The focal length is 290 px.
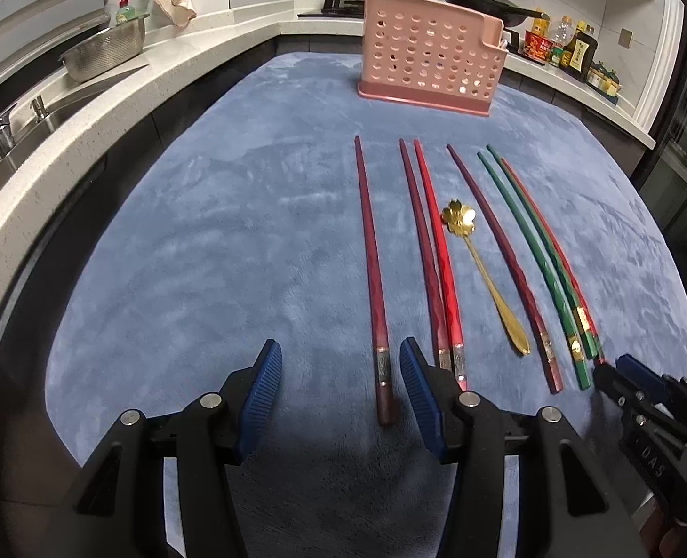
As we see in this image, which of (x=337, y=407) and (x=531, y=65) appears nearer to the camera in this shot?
(x=337, y=407)

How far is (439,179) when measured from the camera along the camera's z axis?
0.753 ft

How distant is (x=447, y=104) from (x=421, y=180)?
18.3cm

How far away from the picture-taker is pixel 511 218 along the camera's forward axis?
21.2 cm

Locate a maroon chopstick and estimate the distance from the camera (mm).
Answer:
(372, 274), 176 mm

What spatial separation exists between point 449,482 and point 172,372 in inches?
6.26

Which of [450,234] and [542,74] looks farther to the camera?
[542,74]

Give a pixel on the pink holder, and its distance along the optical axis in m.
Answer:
(428,52), 0.255 m

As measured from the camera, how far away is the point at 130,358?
0.449 feet

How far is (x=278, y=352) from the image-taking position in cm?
12.8

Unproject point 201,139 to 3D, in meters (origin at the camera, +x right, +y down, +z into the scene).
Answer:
(-0.153, -0.150, 0.258)

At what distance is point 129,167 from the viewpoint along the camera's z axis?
10.47 inches

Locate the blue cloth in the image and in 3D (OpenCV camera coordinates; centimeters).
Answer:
(226, 227), at (-8.3, -3.7, 19.1)

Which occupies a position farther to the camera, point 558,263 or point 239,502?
point 558,263

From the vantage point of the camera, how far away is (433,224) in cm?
19.8

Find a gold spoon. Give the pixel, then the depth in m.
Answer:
(482,274), 0.180 m

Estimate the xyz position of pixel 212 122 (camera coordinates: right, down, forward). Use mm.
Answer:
(-154, -183, 279)

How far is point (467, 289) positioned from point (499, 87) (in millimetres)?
509

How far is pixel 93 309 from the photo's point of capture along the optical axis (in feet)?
0.49

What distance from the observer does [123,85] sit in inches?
9.59

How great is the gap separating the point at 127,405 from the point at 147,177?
21.6 cm
